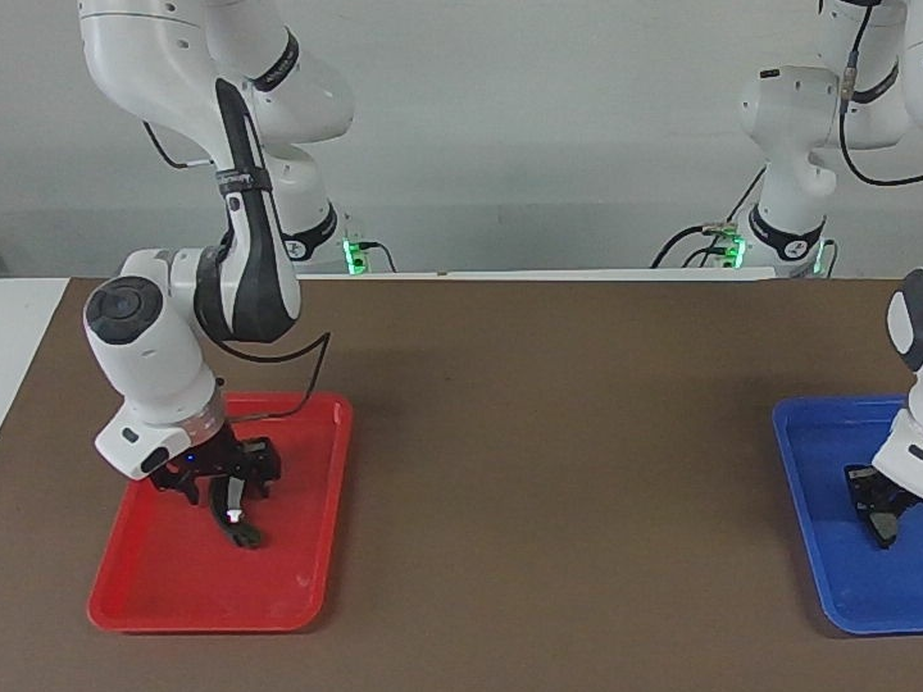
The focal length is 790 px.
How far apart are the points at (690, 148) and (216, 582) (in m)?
1.378
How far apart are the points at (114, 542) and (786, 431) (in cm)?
85.8
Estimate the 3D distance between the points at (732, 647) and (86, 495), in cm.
82.0
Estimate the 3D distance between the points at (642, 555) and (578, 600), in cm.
10.0
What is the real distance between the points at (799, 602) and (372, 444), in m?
0.580
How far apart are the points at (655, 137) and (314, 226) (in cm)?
85.8
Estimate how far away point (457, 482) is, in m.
1.025
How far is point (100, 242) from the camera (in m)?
1.933
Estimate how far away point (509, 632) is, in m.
0.910
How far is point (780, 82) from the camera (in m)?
1.115
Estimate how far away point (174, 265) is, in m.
0.787
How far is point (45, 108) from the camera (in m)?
1.631
